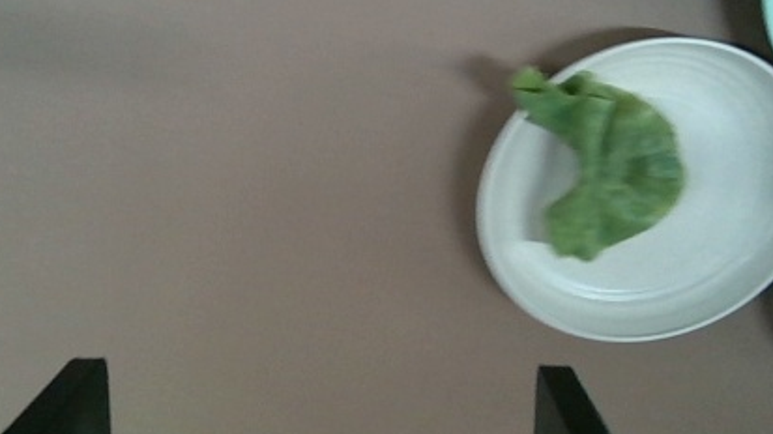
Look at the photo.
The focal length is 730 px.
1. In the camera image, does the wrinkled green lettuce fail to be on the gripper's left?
Yes.
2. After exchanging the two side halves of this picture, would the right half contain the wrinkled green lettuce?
No.
